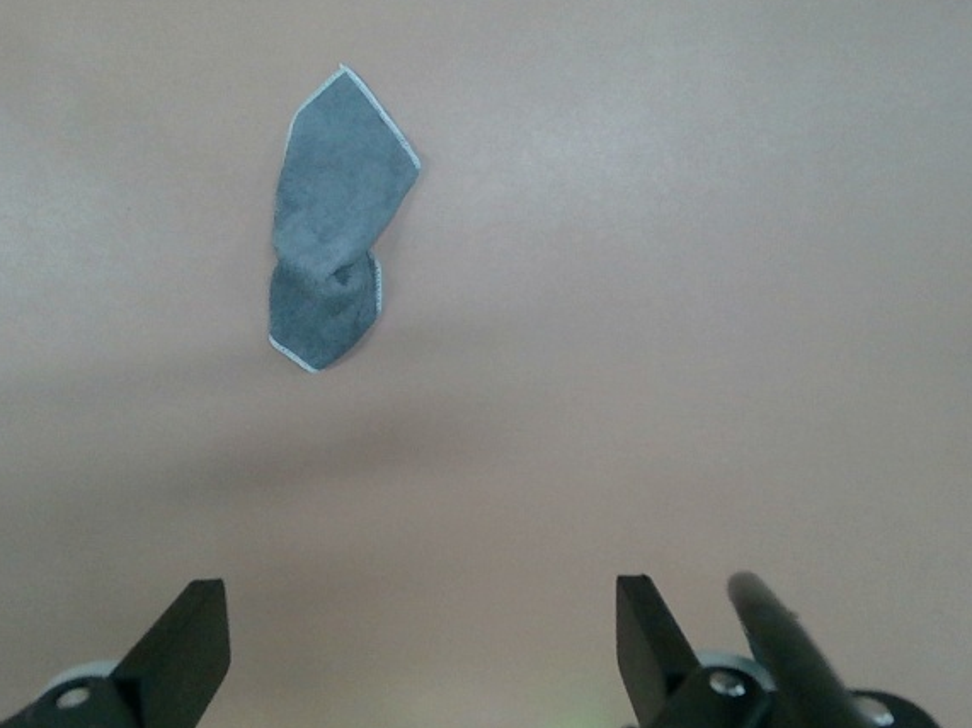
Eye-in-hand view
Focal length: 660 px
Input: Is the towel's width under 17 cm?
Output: yes
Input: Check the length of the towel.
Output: approximately 25.3 cm
